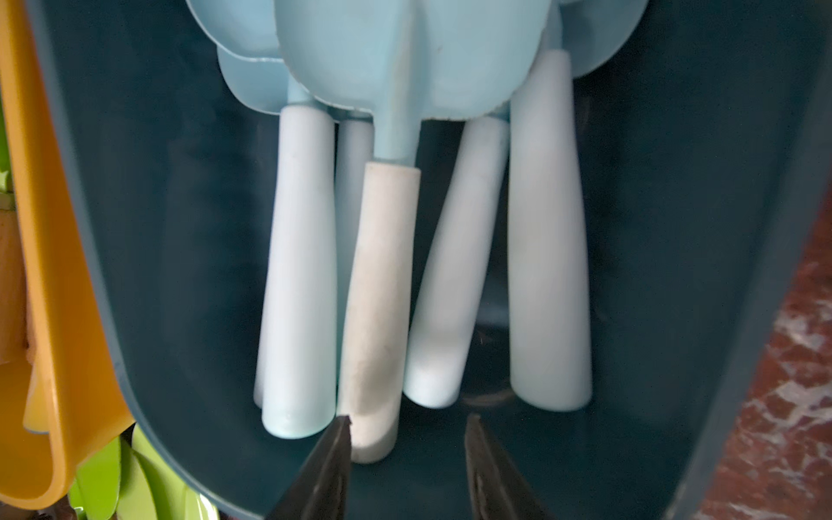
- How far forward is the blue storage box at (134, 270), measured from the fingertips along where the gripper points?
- 2.2cm in the pointing direction.
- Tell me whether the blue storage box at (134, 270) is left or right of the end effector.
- I'm going with left.
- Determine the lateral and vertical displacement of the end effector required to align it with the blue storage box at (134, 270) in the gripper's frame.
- Move the gripper 9.1cm left and 4.2cm up.
